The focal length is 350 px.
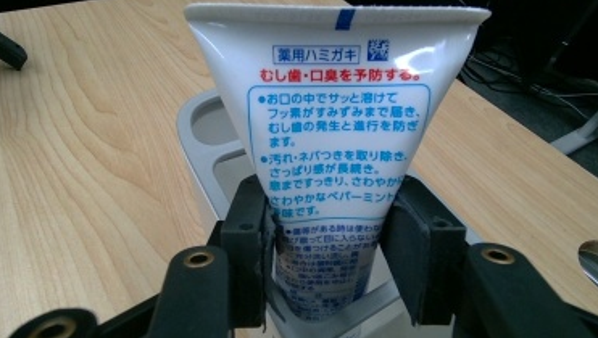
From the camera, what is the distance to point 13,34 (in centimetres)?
37.0

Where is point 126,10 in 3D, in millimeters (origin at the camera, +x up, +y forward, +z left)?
(193, 426, 210)

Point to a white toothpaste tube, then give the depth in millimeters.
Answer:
[337, 102], 74 millimeters

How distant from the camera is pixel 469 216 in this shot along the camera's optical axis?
275mm

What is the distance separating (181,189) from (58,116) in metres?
0.136

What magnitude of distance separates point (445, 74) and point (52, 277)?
0.801ft

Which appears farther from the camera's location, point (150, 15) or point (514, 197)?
point (150, 15)

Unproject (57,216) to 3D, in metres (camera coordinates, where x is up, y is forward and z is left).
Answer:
(-0.033, 0.238, 0.166)

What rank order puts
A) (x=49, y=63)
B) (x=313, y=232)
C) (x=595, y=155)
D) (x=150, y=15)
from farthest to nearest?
(x=595, y=155), (x=150, y=15), (x=49, y=63), (x=313, y=232)

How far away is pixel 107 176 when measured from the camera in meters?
0.264

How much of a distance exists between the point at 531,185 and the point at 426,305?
288mm

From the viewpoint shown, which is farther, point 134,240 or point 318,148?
point 134,240

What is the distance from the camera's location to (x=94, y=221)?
23.9cm

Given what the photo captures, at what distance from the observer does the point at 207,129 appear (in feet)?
0.517

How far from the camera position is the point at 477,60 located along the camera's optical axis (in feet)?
5.765

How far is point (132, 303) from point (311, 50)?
200mm

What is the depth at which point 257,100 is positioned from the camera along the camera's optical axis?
0.074 meters

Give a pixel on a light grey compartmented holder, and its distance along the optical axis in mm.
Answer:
[200, 132], 154 mm

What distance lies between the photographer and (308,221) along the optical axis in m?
0.084
